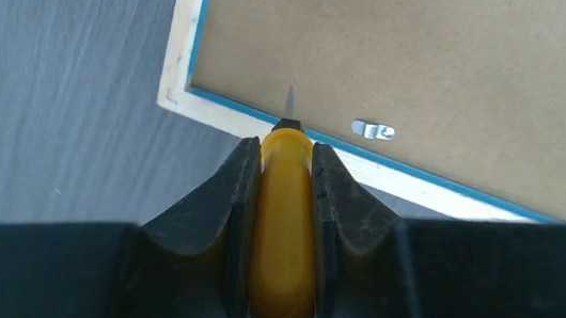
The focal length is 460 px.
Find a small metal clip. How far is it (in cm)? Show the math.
Pixel: (375, 131)
Edges: (352, 127), (394, 135)
Size in the image = √((394 - 352)² + (135 - 127)²) = 43 px
Real size ≈ 2.3 cm
Depth = focal length × real size / size in the image = 460 × 2.3 / 43 = 24.6 cm
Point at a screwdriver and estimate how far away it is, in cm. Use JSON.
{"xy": [283, 177], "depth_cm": 10.9}
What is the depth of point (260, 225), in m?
0.080
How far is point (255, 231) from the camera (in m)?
0.077
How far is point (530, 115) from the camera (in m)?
0.227
